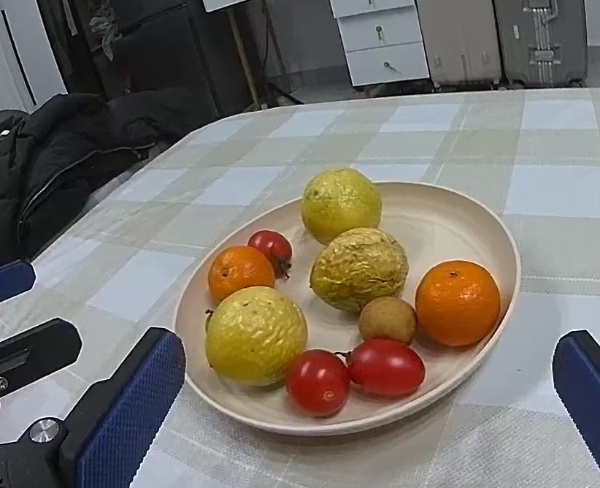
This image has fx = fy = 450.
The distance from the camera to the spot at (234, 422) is 22 centimetres.
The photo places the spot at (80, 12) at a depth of 254 centimetres.
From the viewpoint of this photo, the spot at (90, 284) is 37 centimetres away.
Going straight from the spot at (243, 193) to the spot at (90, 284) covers 17 centimetres.
